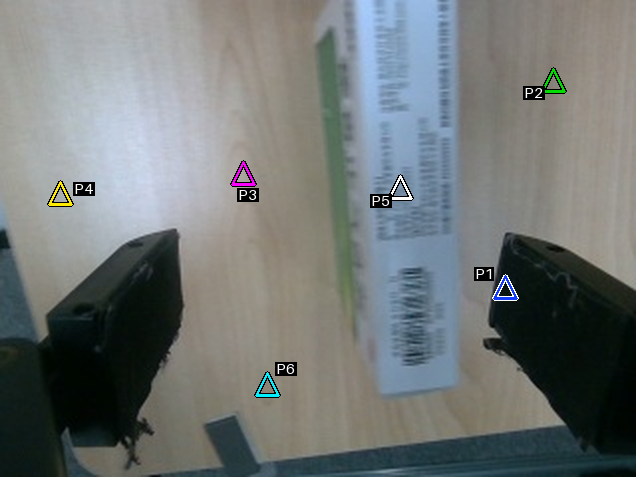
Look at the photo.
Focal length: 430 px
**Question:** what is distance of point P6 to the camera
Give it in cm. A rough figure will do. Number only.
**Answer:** 26

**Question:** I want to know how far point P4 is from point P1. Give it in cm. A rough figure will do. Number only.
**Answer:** 21

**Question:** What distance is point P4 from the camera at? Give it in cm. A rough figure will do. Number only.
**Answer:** 21

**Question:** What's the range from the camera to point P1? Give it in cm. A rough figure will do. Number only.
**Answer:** 10

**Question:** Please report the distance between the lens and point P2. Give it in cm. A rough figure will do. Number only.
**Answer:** 22

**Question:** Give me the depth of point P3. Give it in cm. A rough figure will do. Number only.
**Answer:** 22

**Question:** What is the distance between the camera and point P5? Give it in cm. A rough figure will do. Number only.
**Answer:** 13

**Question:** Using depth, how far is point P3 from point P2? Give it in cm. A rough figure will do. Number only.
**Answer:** 16

